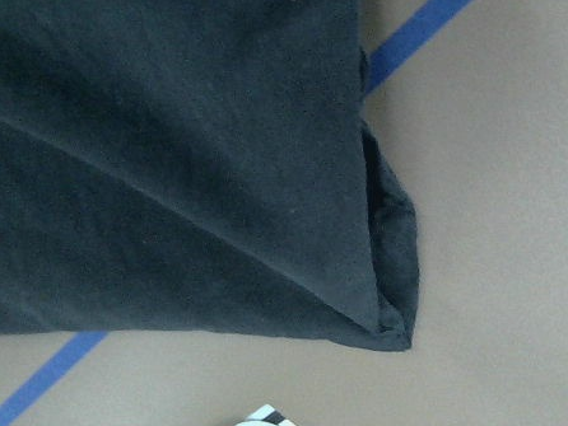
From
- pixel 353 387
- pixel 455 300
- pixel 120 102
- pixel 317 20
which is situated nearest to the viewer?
pixel 317 20

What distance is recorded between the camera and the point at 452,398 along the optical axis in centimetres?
25.8

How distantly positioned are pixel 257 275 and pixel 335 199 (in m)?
0.049

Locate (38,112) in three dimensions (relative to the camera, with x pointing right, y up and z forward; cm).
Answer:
(-8.9, 3.7, 22.2)

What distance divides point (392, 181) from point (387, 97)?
31 millimetres

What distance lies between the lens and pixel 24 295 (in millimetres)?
252

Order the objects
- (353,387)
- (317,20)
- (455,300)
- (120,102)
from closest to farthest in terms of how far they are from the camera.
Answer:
(317,20) → (120,102) → (455,300) → (353,387)

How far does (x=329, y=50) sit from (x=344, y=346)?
12.7 cm

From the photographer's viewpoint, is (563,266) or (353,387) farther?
(353,387)

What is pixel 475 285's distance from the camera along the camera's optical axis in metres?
0.236

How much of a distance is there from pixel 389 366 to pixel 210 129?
0.129 m

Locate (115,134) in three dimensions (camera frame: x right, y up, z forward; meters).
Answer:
(-0.061, 0.029, 0.220)

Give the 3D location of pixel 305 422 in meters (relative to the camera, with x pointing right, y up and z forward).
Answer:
(0.010, -0.098, 0.273)

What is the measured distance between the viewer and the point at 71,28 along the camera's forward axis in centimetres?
21.1

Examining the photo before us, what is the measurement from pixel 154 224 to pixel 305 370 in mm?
92

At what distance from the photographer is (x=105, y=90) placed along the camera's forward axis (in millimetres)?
217

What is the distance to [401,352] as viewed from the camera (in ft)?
0.827

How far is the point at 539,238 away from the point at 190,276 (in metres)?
0.140

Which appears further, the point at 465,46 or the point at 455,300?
the point at 455,300

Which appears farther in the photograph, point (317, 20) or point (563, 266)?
point (563, 266)

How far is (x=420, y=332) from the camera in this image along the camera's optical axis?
247mm

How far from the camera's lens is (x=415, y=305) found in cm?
23.8

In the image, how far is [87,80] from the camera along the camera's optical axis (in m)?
0.217
